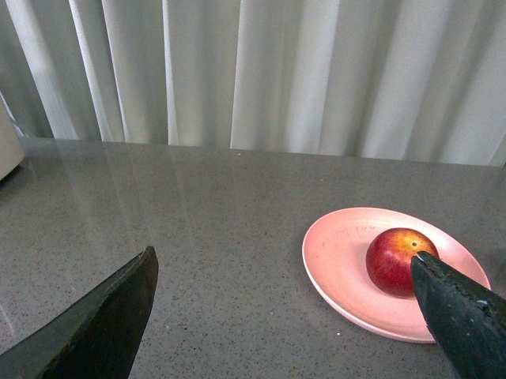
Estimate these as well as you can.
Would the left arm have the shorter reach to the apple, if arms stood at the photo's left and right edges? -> no
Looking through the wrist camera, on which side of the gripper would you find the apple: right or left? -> right
